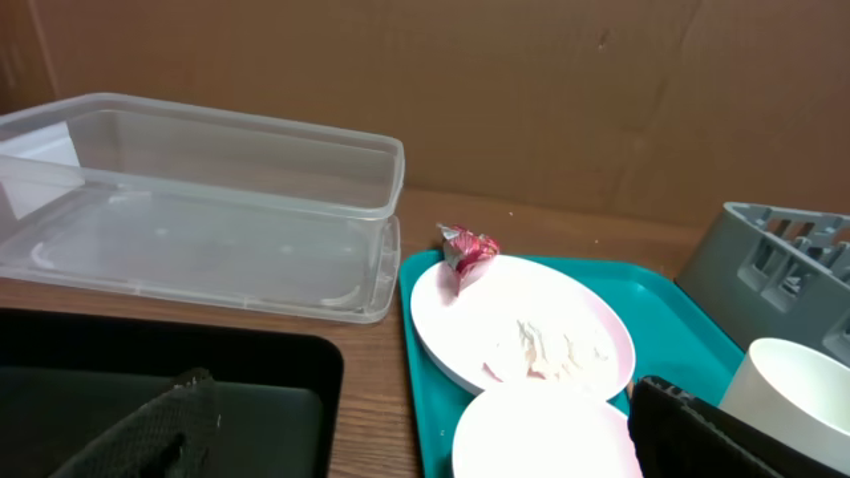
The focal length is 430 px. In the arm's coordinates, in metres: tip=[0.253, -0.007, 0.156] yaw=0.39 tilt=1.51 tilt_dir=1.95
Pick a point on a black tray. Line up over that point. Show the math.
Black tray: at (84, 363)
Spot straight below the gripper: below the picture
Offset right in the picture ≈ -0.187 m
Offset up in the picture ≈ 0.128 m
Picture right, in the arm's axes = (cos(yaw), sin(yaw)) = (cos(0.39), sin(0.39)) = (0.925, 0.380)
Picture up, in the arm's axes = (-sin(yaw), cos(yaw)) = (-0.380, 0.925)
Move = offset right · picture right + offset up · picture up = -0.187 · (0.925, 0.380) + 0.128 · (-0.380, 0.925) = (-0.222, 0.047) m
Goal = tip + move = (0.253, -0.007) + (-0.222, 0.047) = (0.031, 0.040) m
Distance to move = √((-0.222)² + 0.047²) = 0.227 m
Lined up before the move (within 0.02 m)? 0.227 ≥ 0.02, so no
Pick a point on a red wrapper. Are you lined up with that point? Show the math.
Red wrapper: at (470, 250)
Spot straight below the gripper: below the picture
Offset right in the picture ≈ 0.066 m
Offset up in the picture ≈ 0.287 m
Picture right, in the arm's axes = (cos(yaw), sin(yaw)) = (cos(0.39), sin(0.39)) = (0.925, 0.380)
Picture up, in the arm's axes = (-sin(yaw), cos(yaw)) = (-0.380, 0.925)
Move = offset right · picture right + offset up · picture up = 0.066 · (0.925, 0.380) + 0.287 · (-0.380, 0.925) = (-0.048, 0.291) m
Goal = tip + move = (0.253, -0.007) + (-0.048, 0.291) = (0.205, 0.284) m
Distance to move = √((-0.048)² + 0.291²) = 0.295 m
Lined up (within 0.02 m)? 0.295 ≥ 0.02, so no
